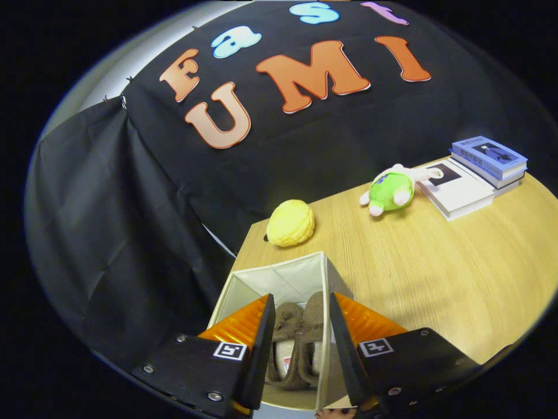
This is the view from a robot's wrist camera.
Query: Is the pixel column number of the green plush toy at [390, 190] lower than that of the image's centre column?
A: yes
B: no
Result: B
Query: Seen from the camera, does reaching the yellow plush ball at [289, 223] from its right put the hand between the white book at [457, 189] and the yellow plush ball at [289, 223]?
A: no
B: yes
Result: B
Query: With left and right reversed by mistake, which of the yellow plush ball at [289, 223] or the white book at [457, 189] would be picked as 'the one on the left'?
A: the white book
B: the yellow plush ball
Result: A
